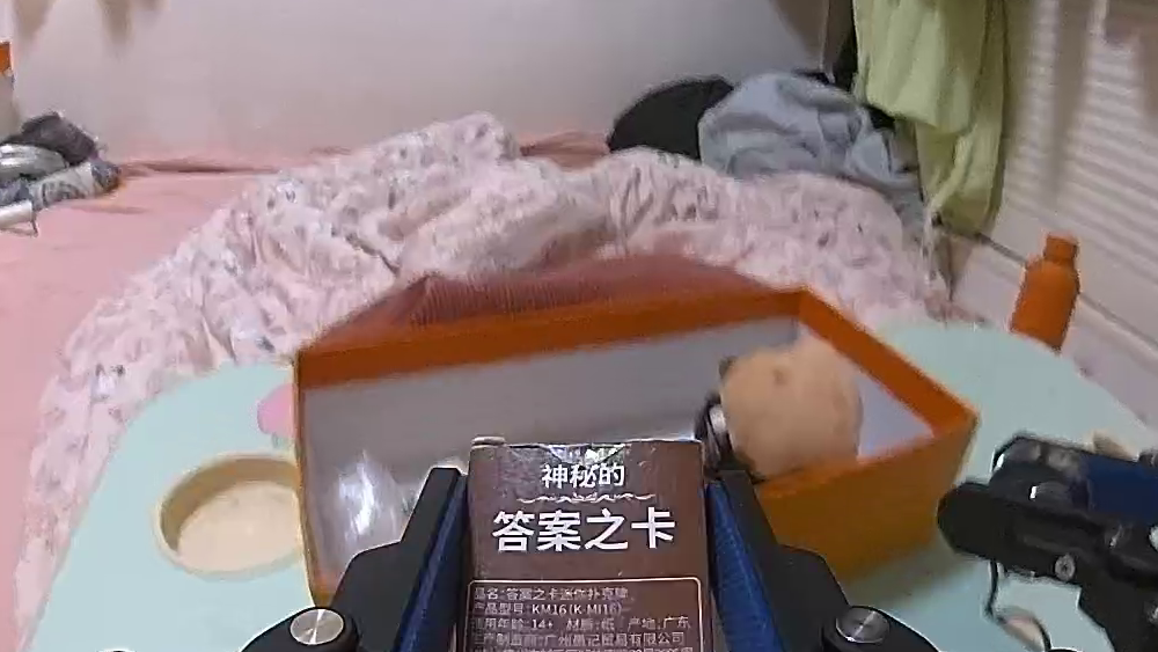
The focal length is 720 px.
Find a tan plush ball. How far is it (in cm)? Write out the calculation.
Pixel: (789, 400)
Endpoints: (726, 423), (858, 389)
Span in pixels = sqrt((858 - 726)^2 + (423 - 389)^2) = 136 px
Real span: about 5.1 cm
Depth = focal length * real span / span in pixels = 720 * 5.1 / 136 = 27.0 cm
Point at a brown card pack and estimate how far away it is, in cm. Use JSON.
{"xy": [583, 624], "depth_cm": 9.8}
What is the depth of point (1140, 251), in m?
0.688
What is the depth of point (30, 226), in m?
1.035
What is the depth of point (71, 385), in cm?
59.7
